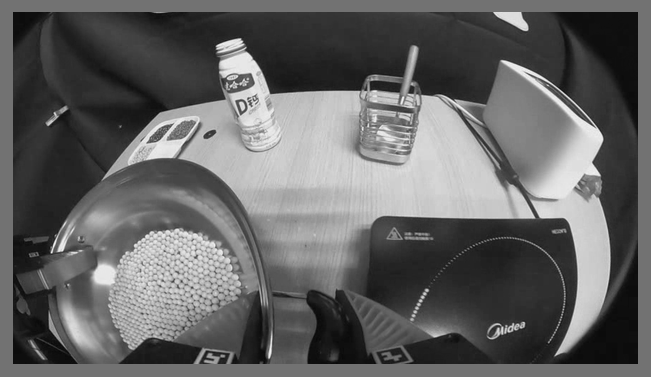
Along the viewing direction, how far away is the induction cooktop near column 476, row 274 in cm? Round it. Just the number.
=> 16
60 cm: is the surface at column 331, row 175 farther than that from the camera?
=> No.
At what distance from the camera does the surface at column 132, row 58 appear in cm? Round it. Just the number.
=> 37
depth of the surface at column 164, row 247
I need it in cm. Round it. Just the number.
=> 18
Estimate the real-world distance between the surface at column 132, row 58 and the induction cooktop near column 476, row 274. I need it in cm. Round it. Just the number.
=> 87
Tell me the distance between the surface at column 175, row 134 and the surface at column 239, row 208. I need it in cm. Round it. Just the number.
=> 41
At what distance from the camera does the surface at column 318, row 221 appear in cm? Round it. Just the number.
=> 27
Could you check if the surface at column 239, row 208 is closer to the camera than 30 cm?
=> Yes.
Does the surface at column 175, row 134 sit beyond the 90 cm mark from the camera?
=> No.
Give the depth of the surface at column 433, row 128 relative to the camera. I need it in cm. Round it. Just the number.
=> 37
